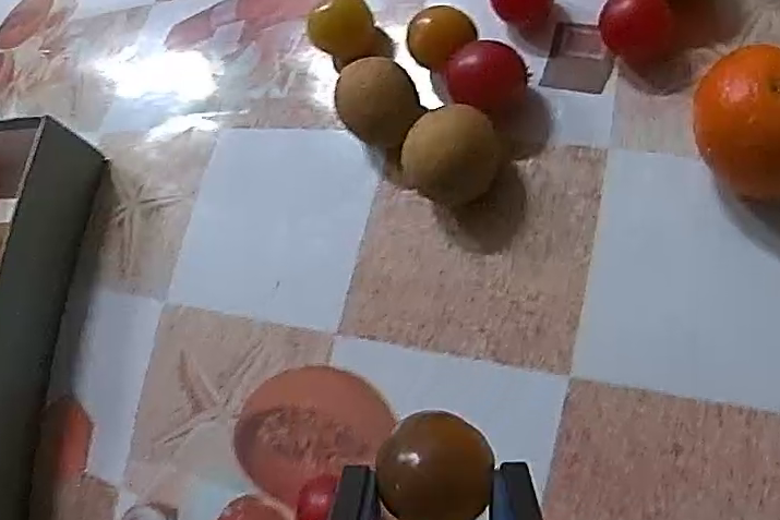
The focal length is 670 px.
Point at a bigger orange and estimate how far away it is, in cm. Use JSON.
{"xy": [764, 108], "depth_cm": 13.4}
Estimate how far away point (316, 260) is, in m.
0.196
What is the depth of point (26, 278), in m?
0.207
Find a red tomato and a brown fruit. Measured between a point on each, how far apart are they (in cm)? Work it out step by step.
Red tomato: pixel (486, 74), depth ≈ 17.1 cm
Brown fruit: pixel (436, 462), depth ≈ 11.6 cm
Difference across the image ≈ 9.2 cm
Depth difference = 17.1 - 11.6 = 5.5 cm
Straight-line distance = √(difference across the image² + depth difference²) = √(9.2² + 5.5²) = 10.7 cm
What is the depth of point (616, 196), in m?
0.172
